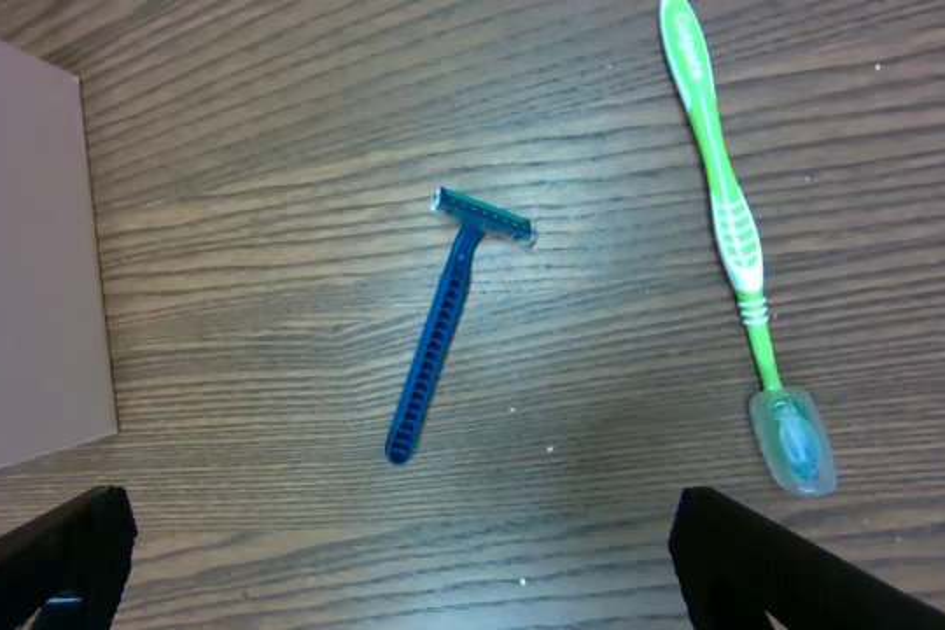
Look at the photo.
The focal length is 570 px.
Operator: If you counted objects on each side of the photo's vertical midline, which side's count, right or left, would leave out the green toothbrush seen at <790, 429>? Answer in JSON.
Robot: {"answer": "left"}
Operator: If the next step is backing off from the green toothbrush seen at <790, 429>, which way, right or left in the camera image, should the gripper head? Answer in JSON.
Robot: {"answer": "left"}
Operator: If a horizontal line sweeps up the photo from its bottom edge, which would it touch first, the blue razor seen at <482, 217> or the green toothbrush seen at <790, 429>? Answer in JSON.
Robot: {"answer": "the green toothbrush"}
